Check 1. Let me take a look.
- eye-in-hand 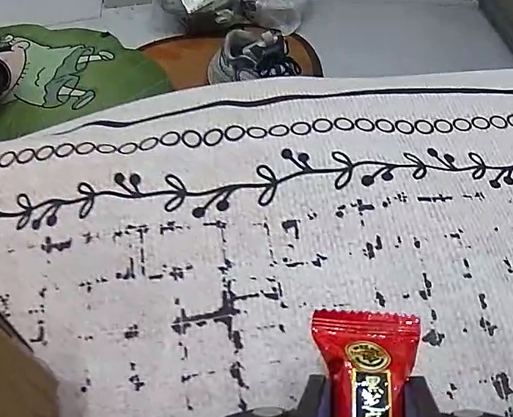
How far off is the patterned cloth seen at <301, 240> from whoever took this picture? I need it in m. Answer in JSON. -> {"estimate_m": 0.229}
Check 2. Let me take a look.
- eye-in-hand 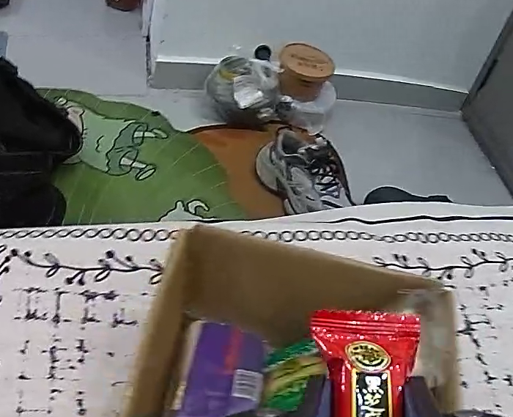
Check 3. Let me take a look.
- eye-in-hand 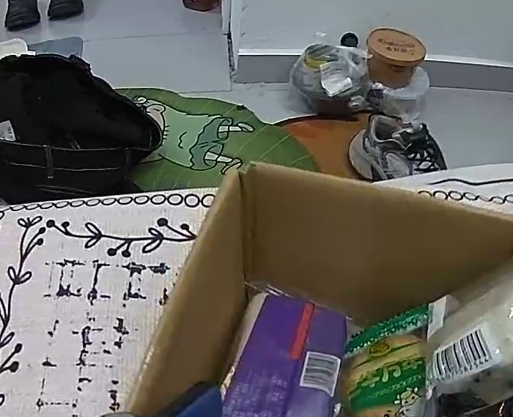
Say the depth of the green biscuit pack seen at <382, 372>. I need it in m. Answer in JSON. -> {"estimate_m": 0.220}
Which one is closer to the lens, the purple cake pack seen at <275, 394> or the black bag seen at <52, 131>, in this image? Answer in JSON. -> {"estimate": "purple cake pack"}
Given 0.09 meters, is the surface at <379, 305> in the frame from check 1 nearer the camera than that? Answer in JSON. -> {"estimate": false}
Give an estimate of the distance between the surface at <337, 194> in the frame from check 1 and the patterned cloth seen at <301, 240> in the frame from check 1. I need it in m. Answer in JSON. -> {"estimate_m": 0.027}
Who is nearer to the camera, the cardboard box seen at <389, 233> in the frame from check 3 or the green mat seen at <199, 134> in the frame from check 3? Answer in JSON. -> {"estimate": "cardboard box"}
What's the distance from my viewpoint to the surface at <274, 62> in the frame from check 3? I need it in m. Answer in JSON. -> {"estimate_m": 1.262}
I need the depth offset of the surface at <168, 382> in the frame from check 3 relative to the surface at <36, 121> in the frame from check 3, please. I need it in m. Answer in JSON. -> {"estimate_m": -0.669}
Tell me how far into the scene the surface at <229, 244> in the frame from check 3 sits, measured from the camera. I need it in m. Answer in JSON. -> {"estimate_m": 0.229}
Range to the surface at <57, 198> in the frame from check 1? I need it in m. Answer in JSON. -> {"estimate_m": 0.236}
